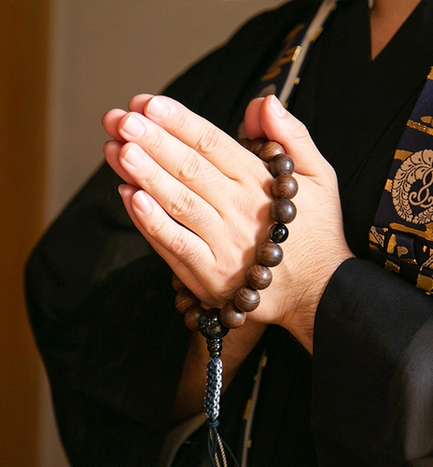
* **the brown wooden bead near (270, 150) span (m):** 0.018
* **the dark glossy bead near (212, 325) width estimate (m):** 0.021
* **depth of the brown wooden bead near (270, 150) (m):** 0.666
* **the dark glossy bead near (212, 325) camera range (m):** 0.671
